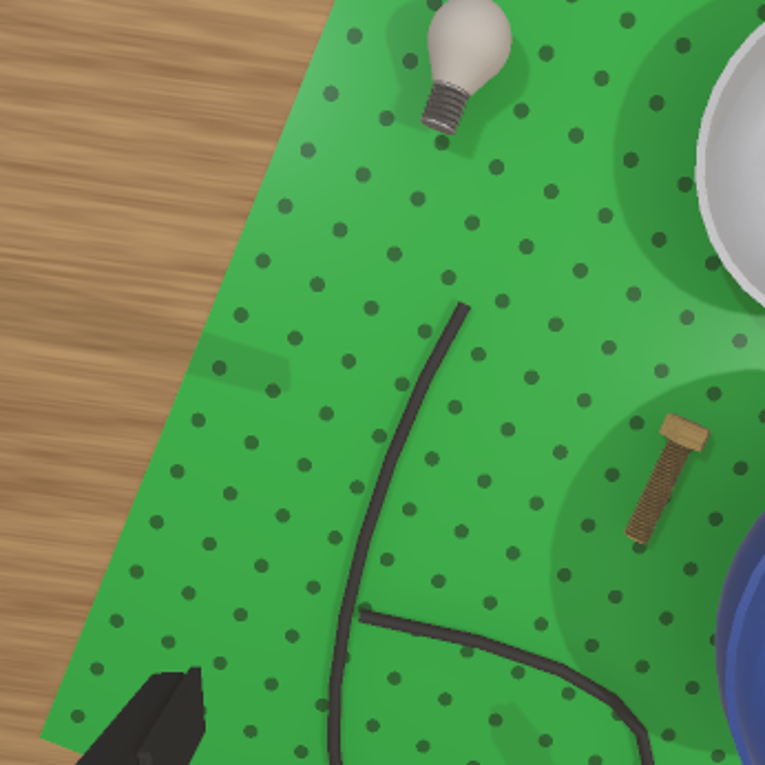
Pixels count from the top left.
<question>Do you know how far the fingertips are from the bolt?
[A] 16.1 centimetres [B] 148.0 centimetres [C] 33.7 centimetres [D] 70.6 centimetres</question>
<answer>A</answer>
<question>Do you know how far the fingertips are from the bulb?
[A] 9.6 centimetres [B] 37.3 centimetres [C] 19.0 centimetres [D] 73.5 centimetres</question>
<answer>C</answer>
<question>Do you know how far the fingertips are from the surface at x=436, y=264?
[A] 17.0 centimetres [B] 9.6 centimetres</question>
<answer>A</answer>
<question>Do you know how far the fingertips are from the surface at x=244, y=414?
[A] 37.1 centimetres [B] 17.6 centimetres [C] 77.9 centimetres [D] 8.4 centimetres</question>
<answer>B</answer>
